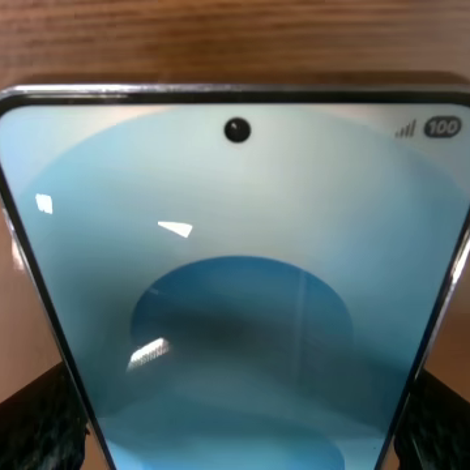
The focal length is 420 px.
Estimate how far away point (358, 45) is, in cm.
10.4
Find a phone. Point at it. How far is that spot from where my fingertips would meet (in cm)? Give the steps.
Where the fingertips would meet: at (238, 386), depth ≈ 9.5 cm
Phone: at (243, 217), depth ≈ 6.4 cm
Ahead = object depth - fingertip depth = 6.4 - 9.5 = -3.1 cm
Right of the fingertips ≈ 0.1 cm
Down from the fingertips ≈ -3.7 cm
Distance = √(ahead² + right² + down²) = √((-3.1)² + 0.1² + (-3.7)²) = 4.8 cm
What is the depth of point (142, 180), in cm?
6.1
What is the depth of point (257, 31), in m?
0.10
